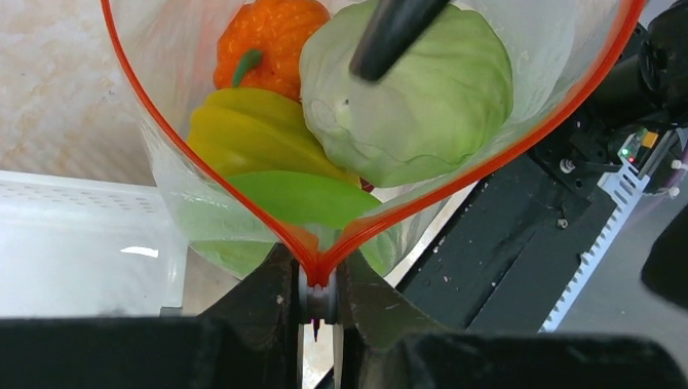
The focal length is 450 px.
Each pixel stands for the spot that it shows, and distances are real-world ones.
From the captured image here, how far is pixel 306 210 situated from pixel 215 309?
0.10 m

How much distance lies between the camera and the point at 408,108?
0.573 feet

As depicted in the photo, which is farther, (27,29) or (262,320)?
(27,29)

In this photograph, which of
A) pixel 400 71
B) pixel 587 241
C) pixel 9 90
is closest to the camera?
pixel 400 71

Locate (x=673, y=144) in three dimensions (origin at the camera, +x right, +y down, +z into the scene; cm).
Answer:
(33.2, -5.1, 46.3)

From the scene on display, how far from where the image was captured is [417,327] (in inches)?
2.90

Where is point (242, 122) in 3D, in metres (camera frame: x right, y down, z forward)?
(-0.047, -0.034, 0.204)

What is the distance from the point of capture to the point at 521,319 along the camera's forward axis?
0.38m

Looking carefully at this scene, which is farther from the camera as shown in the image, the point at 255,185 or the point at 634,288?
the point at 634,288

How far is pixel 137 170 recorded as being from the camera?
0.32 meters

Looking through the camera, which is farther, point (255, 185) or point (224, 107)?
point (224, 107)

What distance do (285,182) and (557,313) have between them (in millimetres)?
316

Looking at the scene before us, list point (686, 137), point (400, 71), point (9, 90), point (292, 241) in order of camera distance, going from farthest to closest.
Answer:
1. point (686, 137)
2. point (9, 90)
3. point (400, 71)
4. point (292, 241)

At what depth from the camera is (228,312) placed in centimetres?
7.9

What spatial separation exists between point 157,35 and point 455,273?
0.30 metres

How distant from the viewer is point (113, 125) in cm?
31.9

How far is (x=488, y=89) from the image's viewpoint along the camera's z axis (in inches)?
7.09

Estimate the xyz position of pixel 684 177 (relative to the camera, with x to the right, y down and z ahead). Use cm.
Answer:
(33.9, -1.8, 45.9)

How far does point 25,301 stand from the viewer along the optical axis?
287 mm

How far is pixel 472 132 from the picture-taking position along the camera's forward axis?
179mm

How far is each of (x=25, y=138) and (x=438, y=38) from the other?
0.29m

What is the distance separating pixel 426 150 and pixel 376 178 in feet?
0.10

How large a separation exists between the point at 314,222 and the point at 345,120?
4.4 centimetres
